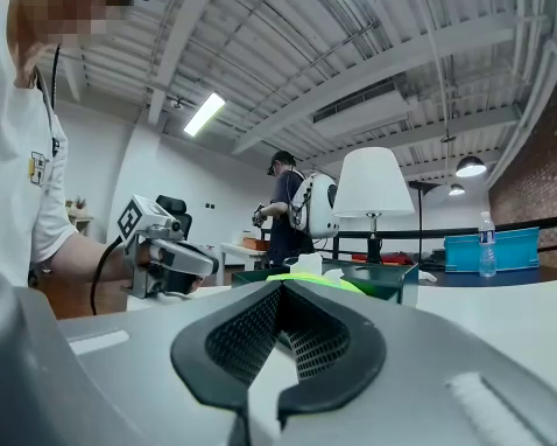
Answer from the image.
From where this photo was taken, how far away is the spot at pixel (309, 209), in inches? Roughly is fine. 40 inches.
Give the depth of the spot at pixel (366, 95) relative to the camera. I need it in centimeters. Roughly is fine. 193 centimeters.
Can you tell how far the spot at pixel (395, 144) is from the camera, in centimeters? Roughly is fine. 289 centimeters.
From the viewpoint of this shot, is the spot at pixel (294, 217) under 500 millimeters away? No.
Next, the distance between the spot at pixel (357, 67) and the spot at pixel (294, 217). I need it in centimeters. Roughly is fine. 211 centimeters.
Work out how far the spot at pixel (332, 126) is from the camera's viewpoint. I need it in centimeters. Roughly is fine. 263 centimeters.
